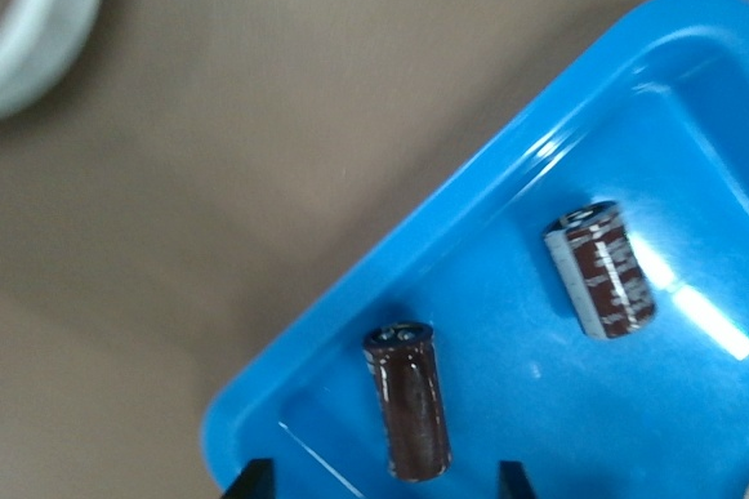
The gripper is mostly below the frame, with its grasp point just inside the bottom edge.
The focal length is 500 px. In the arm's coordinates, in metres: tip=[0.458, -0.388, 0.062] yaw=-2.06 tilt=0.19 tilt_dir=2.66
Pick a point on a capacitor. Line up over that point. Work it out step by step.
Capacitor: at (408, 401)
Where the gripper would land: (390, 433)
Gap right in the image: about 0.007 m
Gap up in the image: about 0.015 m
Image right, in the arm's axes = (cos(yaw), sin(yaw)) = (cos(-2.06), sin(-2.06)) = (-0.470, -0.883)
Image up, in the arm's axes = (-sin(yaw), cos(yaw)) = (0.883, -0.470)
Move = gap right * image right + gap up * image up = 0.007 * (-0.470, -0.883) + 0.015 * (0.883, -0.470) = (0.010, -0.013) m
New position = tip + move = (0.458, -0.388) + (0.010, -0.013) = (0.468, -0.401) m
Distance to move = sqrt(0.010^2 + (-0.013)^2) = 0.016 m
Lined up already (within 0.02 m)? 0.016 < 0.02, so yes
